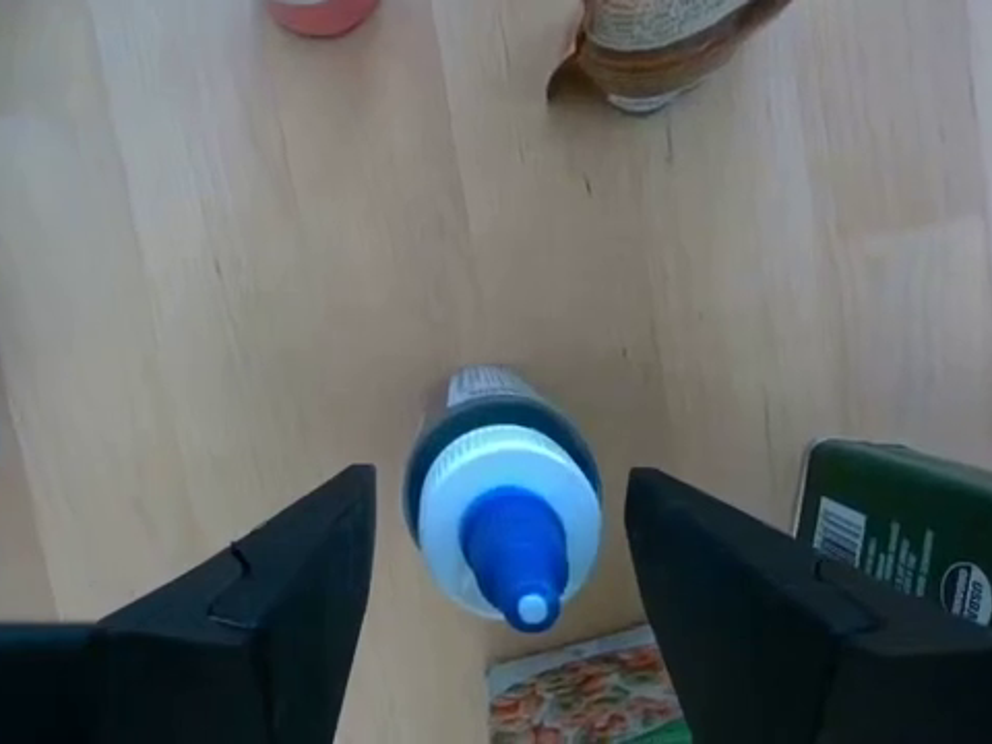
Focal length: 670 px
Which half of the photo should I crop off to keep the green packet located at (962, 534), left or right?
left
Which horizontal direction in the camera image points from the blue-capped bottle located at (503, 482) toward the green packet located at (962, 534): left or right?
right
